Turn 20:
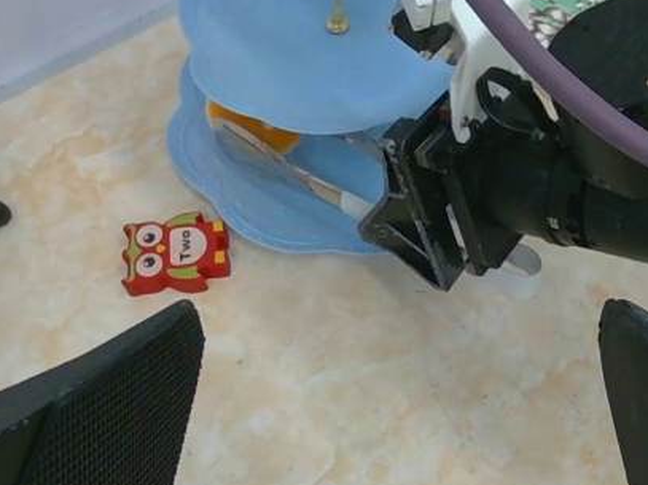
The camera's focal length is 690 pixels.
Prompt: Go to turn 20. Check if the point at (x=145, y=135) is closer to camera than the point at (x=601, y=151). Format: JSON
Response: {"estimate": false}

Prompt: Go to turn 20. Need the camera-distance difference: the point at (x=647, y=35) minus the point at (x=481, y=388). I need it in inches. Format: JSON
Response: {"estimate_in": -8.5}

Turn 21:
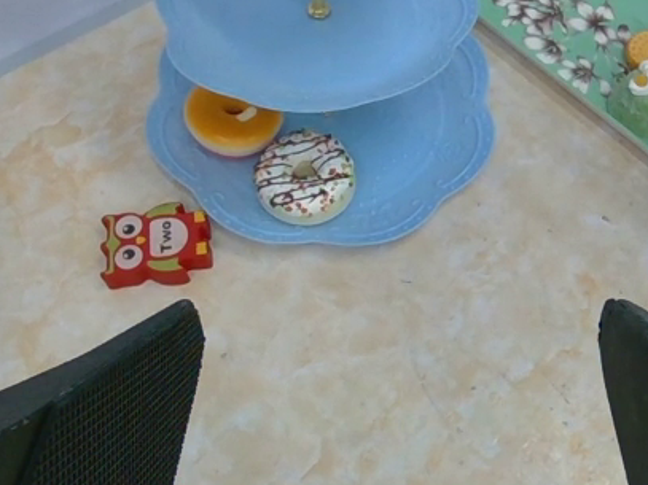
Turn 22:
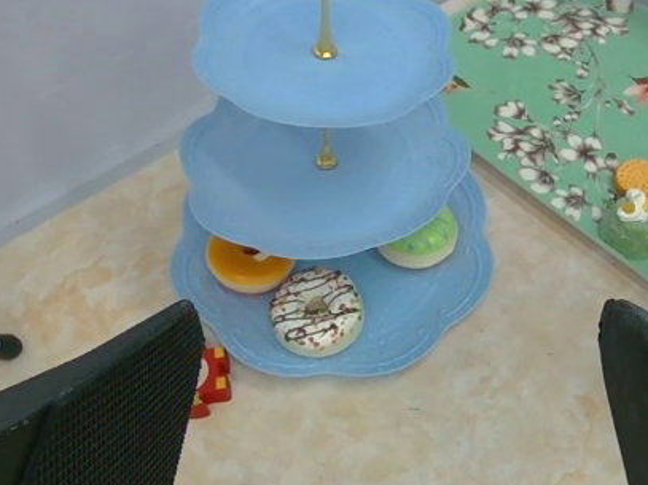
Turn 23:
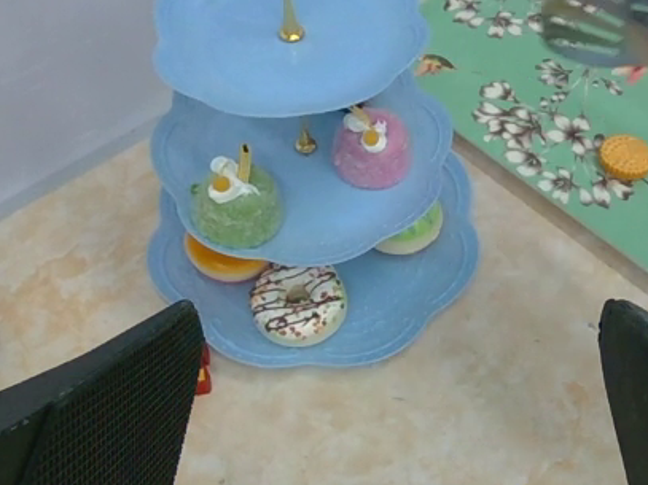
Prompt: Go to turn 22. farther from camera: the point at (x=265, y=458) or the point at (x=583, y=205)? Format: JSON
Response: {"estimate": "point at (x=583, y=205)"}

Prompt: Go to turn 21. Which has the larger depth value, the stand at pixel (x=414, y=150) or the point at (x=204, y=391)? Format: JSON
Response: {"estimate": "stand at pixel (x=414, y=150)"}

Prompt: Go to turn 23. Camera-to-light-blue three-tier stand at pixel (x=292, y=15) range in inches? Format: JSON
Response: {"estimate_in": 15.4}

